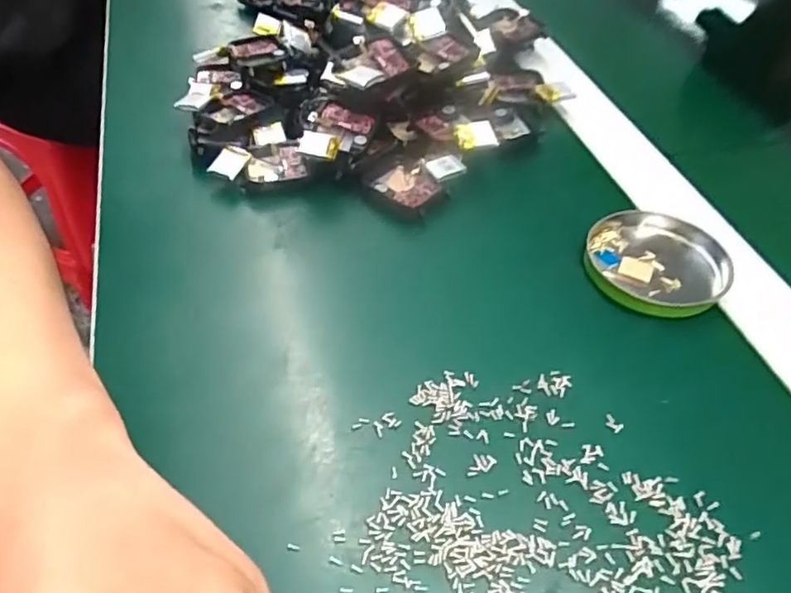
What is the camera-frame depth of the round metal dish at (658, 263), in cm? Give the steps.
Edges: (582, 263), (732, 263)
Physical size across the line of sight ≈ 7.5 cm
Size in pixels = 732 - 582 = 150 px
Focal length ≈ 610 px
Distance from the camera = focal length × physical size / size in pixels = 610 × 7.5 / 150 = 30.5 cm
